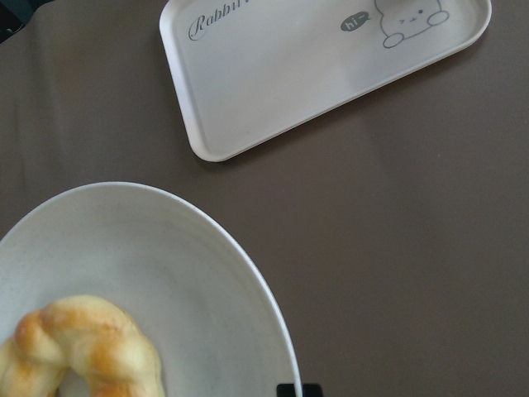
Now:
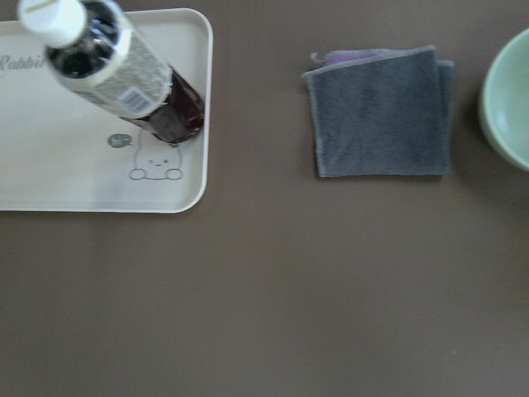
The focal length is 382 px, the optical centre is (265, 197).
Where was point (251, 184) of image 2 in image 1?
out of view
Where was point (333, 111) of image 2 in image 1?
out of view
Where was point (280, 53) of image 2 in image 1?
out of view
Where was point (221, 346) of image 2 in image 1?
out of view
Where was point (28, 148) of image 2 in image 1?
[258, 79]
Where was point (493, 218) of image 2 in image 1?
out of view
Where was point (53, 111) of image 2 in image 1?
[270, 33]
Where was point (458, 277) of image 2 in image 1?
out of view
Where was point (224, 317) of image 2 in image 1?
out of view
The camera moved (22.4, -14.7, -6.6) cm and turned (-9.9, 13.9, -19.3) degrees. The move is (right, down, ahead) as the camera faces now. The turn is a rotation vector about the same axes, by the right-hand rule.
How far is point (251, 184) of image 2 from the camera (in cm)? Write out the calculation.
Same point in image 1: out of view, so can't triangulate
Estimated depth ≈ 39.8 cm
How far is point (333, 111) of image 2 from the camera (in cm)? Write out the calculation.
Same point in image 1: out of view, so can't triangulate
Estimated depth ≈ 38.6 cm
